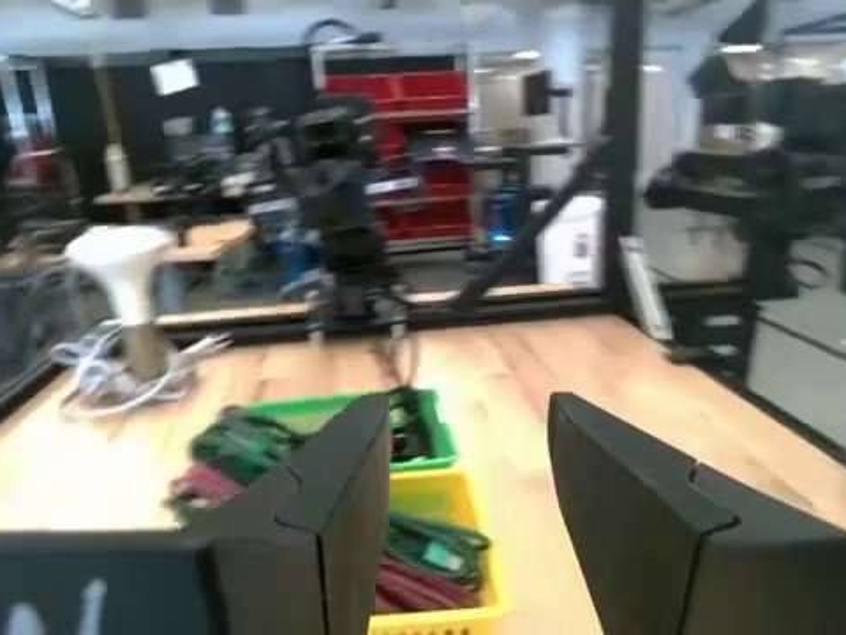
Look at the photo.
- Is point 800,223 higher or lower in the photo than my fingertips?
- higher
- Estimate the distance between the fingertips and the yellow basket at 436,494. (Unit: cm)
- 25.0 cm
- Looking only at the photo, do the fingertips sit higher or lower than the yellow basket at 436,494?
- higher
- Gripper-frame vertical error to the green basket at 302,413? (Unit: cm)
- 16.6 cm down
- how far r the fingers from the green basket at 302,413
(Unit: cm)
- 36.2 cm
